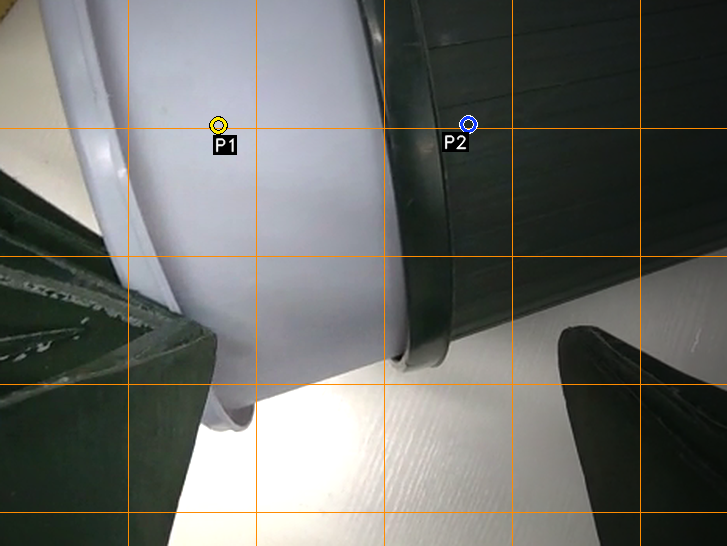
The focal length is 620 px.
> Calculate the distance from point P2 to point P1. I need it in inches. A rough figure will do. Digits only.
3
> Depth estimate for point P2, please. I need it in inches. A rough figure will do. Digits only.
7
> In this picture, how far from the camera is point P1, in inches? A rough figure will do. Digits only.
6
